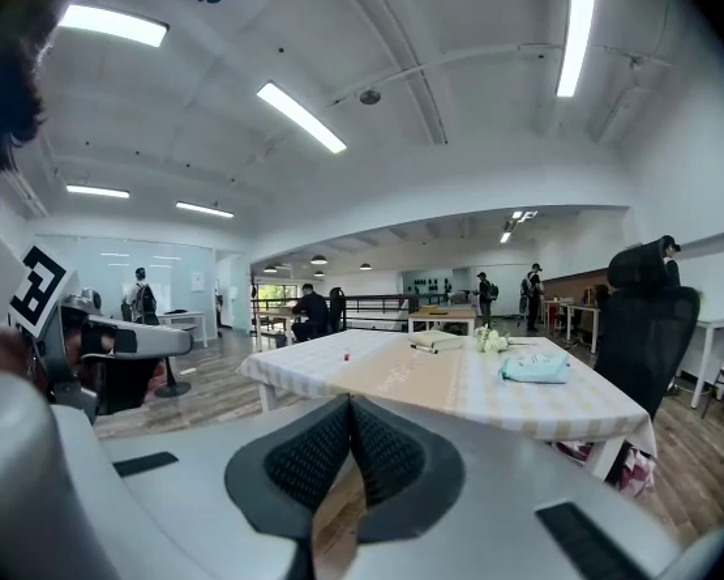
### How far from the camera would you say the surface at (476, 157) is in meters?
2.65 m.

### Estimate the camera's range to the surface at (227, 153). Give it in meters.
2.97 m.

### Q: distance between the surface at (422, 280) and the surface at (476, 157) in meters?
3.44 m.

